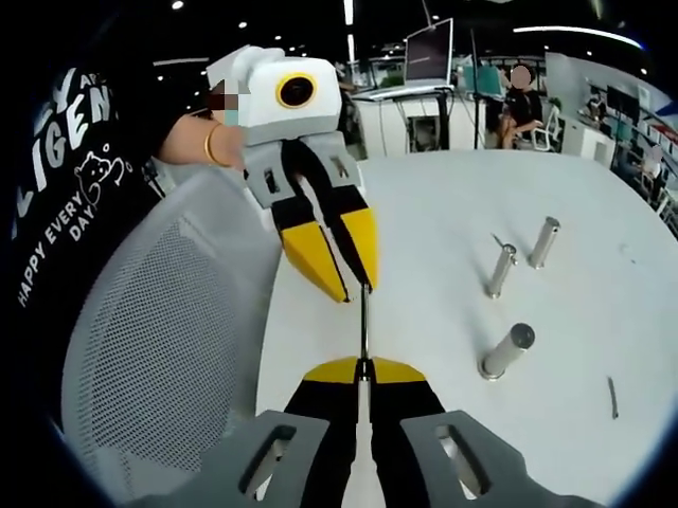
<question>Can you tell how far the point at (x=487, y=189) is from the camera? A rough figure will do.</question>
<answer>About 34 centimetres.</answer>
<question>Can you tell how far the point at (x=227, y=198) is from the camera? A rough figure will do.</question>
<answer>About 31 centimetres.</answer>
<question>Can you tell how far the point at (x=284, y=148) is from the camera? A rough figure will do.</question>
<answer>About 15 centimetres.</answer>
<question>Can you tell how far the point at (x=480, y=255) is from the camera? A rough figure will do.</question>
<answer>About 24 centimetres.</answer>
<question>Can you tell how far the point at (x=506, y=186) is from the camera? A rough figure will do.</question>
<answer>About 34 centimetres.</answer>
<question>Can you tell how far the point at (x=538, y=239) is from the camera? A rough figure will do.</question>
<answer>About 19 centimetres.</answer>
